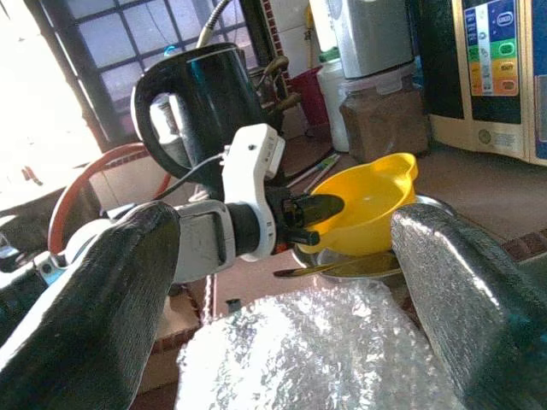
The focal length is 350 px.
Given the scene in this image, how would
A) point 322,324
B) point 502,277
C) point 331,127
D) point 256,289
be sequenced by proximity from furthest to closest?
point 331,127, point 256,289, point 322,324, point 502,277

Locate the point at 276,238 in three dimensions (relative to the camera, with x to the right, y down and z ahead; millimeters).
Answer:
(4, 33, 295)

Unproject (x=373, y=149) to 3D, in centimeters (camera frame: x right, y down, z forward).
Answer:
(16.0, -8.1, 54.1)

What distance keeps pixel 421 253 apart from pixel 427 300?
0.01 m

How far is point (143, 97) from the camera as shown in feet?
1.69

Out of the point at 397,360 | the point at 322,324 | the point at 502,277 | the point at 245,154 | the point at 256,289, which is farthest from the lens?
the point at 256,289

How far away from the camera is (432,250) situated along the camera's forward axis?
7.5 cm

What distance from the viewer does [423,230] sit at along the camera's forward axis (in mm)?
79

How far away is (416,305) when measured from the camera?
0.09m

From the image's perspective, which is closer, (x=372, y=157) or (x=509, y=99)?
(x=509, y=99)

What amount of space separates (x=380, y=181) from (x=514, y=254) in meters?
0.14

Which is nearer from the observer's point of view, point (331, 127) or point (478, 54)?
point (478, 54)

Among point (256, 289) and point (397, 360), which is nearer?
point (397, 360)

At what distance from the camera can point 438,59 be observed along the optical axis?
1.531ft

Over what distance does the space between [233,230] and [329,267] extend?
0.10 metres

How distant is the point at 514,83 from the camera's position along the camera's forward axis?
367 mm

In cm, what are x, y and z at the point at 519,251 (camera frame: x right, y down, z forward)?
(22.2, 4.6, 30.3)

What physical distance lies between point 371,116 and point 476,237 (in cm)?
48.4

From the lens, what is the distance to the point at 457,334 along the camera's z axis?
0.07m

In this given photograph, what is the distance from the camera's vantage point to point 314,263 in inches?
13.01

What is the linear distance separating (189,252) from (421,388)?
172mm

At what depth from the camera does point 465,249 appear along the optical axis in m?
0.07

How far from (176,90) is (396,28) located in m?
0.35
